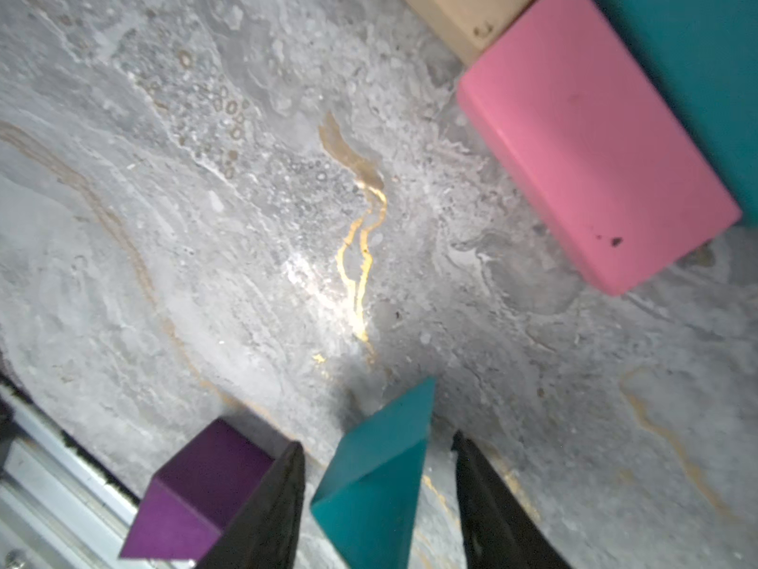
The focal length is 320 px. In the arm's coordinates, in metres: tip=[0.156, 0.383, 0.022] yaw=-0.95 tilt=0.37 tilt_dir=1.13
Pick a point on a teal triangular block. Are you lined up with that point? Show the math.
Teal triangular block: pixel (374, 488)
Where the gripper would land: (384, 459)
Gap right in the picture ≈ 0.000 m
Gap up in the picture ≈ 0.001 m
Picture right, in the arm's axes = (cos(yaw), sin(yaw)) = (cos(-0.95), sin(-0.95)) = (0.582, -0.813)
Picture up, in the arm's axes = (-sin(yaw), cos(yaw)) = (0.813, 0.582)
Move = gap right * picture right + gap up * picture up = 0.000 * (0.582, -0.813) + 0.001 * (0.813, 0.582) = (0.001, 0.001) m
New position = tip + move = (0.156, 0.383) + (0.001, 0.001) = (0.157, 0.384) m
Distance to move = sqrt(0.001^2 + 0.001^2) = 0.001 m
Lined up (within 0.02 m)? 0.001 < 0.02, so yes
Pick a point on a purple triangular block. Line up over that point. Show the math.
Purple triangular block: pixel (198, 493)
Where the gripper would land: (384, 459)
Gap right in the picture ≈ -0.057 m
Gap up in the picture ≈ -0.012 m
Picture right, in the arm's axes = (cos(yaw), sin(yaw)) = (cos(-0.95), sin(-0.95)) = (0.582, -0.813)
Picture up, in the arm's axes = (-sin(yaw), cos(yaw)) = (0.813, 0.582)
Move = gap right * picture right + gap up * picture up = -0.057 * (0.582, -0.813) + (-0.012) * (0.813, 0.582) = (-0.043, 0.039) m
New position = tip + move = (0.156, 0.383) + (-0.043, 0.039) = (0.113, 0.422) m
Distance to move = sqrt((-0.043)^2 + 0.039^2) = 0.058 m
Lined up before moving (within 0.02 m)? 0.058 >= 0.02, so no
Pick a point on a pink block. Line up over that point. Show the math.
Pink block: pixel (591, 148)
Where the gripper would land: (384, 459)
Gap right in the picture ≈ 0.048 m
Gap up in the picture ≈ 0.081 m
Picture right, in the arm's axes = (cos(yaw), sin(yaw)) = (cos(-0.95), sin(-0.95)) = (0.582, -0.813)
Picture up, in the arm's axes = (-sin(yaw), cos(yaw)) = (0.813, 0.582)
Move = gap right * picture right + gap up * picture up = 0.048 * (0.582, -0.813) + 0.081 * (0.813, 0.582) = (0.094, 0.008) m
New position = tip + move = (0.156, 0.383) + (0.094, 0.008) = (0.250, 0.391) m
Distance to move = sqrt(0.094^2 + 0.008^2) = 0.094 m
Lined up before moving (within 0.02 m)? 0.094 >= 0.02, so no
